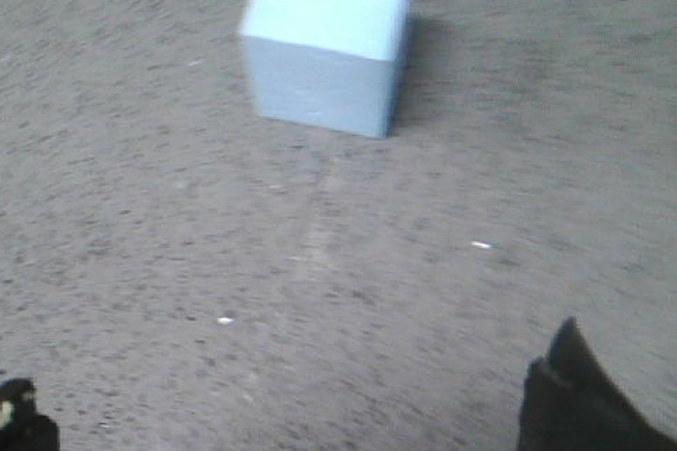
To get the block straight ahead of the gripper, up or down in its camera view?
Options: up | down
up
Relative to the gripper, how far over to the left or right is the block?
Right: 1.8 centimeters.
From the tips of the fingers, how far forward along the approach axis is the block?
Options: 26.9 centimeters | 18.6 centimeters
18.6 centimeters
